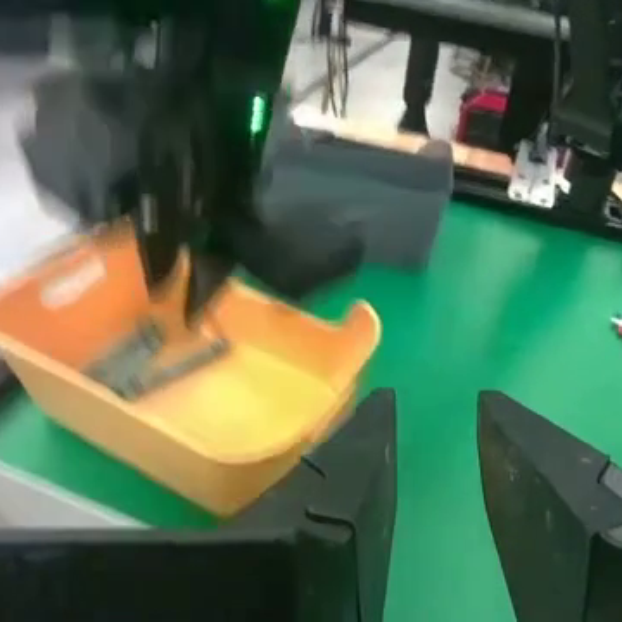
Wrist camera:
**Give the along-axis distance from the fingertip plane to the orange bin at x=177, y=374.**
Approx. 252 mm.

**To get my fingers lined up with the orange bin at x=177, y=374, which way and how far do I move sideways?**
Left: 157 mm.

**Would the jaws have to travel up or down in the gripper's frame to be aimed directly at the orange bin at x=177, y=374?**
Down.

